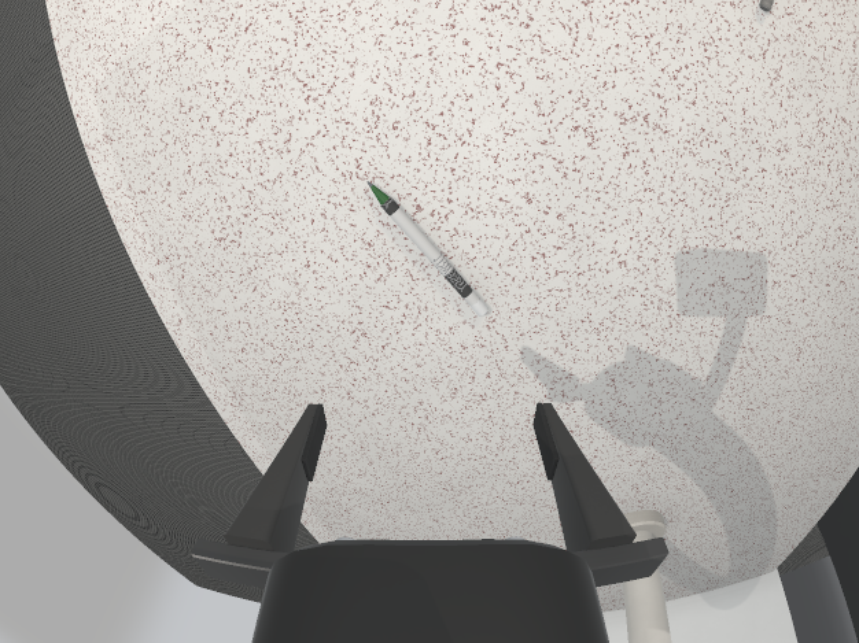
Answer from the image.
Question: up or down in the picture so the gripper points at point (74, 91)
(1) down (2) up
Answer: 2

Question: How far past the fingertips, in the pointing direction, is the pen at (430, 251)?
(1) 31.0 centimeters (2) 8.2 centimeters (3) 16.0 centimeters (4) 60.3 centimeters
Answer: 3

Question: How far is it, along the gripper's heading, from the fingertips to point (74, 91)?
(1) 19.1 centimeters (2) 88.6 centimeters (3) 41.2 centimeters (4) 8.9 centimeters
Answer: 1

